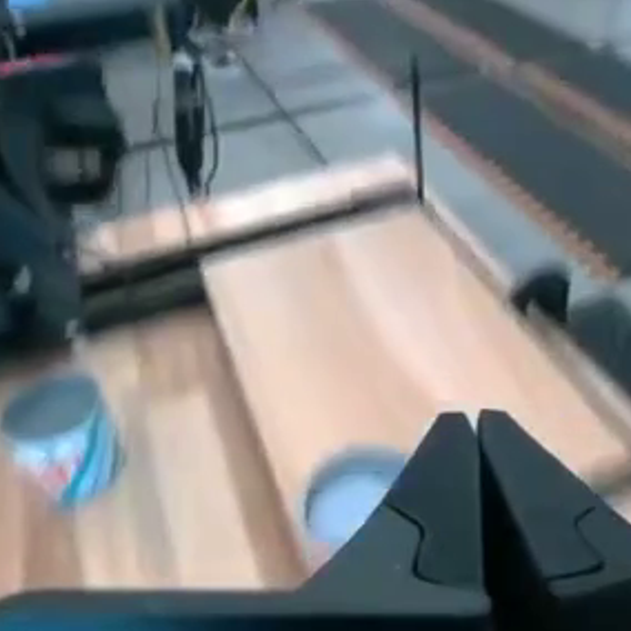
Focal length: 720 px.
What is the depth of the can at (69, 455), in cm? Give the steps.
Real size: about 8.1 cm
Opposite edges: (39, 383), (87, 498)
Size in the image = sqrt((87 - 39)^2 + (498 - 383)^2) = 125 px
Distance from the camera = focal length * real size / size in the image = 720 * 8.1 / 125 = 46.7 cm
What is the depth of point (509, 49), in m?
3.599
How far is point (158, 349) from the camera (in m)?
0.584
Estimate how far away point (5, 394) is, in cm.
55.2
